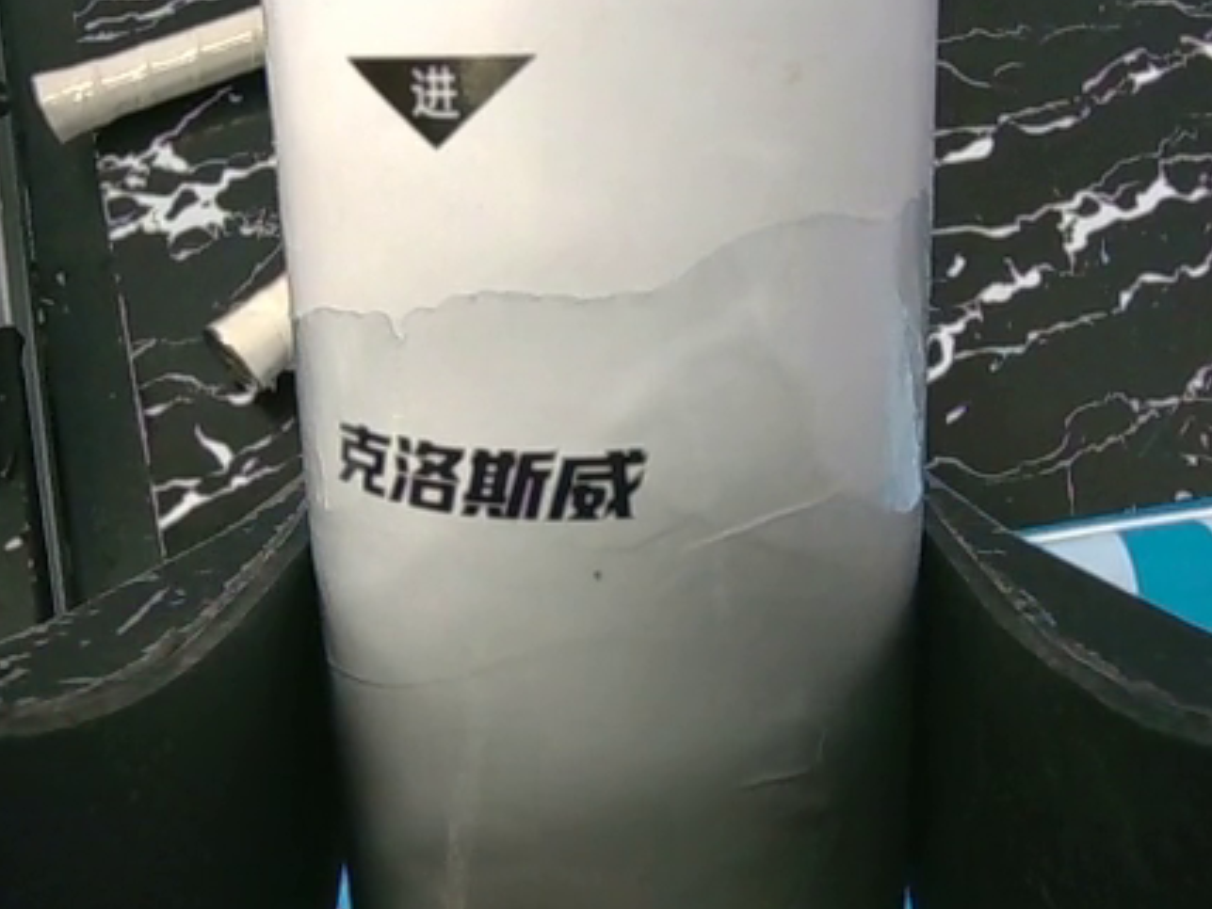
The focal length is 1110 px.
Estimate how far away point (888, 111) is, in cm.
8.3
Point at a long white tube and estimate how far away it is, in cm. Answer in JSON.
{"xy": [603, 238], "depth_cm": 7.5}
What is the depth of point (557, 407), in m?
0.078
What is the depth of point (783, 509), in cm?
8.5
